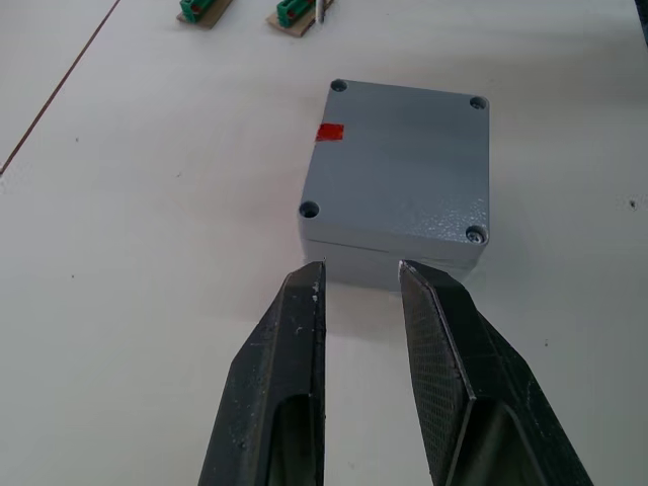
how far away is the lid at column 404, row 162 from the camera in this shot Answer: Its depth is about 16.6 centimeters.
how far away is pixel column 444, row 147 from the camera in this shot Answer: Its depth is about 16.8 centimeters.
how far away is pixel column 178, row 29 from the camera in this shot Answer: Its depth is about 29.6 centimeters.
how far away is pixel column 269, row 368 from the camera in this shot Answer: Its depth is about 6.1 centimeters.
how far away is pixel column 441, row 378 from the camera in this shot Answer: Its depth is about 6.7 centimeters.
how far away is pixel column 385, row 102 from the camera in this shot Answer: Its depth is about 17.9 centimeters.
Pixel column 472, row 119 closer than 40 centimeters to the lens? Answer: Yes
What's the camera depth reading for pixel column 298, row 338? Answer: It's 6.5 centimeters away.
